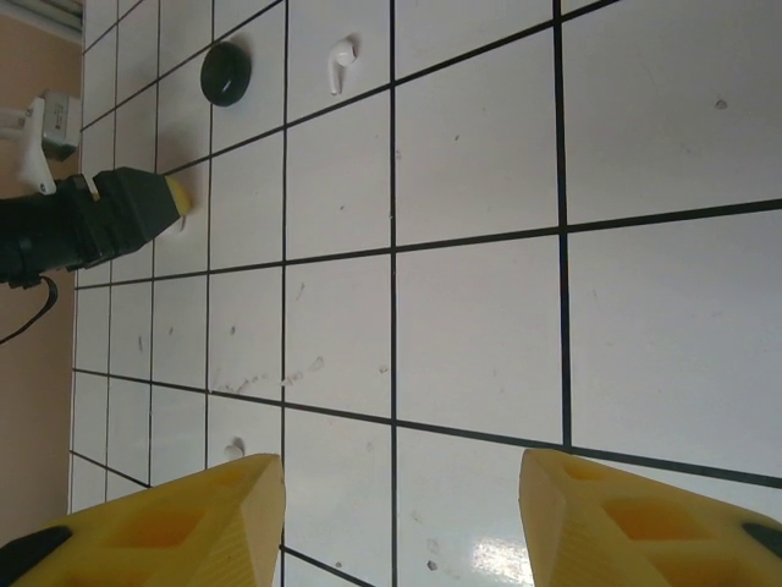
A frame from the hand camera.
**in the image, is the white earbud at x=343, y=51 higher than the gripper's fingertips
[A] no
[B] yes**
B

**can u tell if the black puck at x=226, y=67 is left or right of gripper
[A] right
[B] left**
B

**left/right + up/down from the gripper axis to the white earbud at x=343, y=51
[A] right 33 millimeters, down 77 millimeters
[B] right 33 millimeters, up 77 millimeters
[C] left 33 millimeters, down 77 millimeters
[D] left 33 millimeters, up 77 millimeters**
D

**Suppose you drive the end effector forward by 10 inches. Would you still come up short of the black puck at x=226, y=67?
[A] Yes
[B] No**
A

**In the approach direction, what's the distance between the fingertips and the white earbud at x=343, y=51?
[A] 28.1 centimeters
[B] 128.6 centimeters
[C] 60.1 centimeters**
A

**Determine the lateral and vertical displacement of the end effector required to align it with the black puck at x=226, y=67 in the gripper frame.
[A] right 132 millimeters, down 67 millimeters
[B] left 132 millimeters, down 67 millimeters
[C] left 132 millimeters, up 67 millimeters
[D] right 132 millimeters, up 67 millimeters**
C

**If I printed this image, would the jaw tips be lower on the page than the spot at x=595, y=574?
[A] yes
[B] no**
B

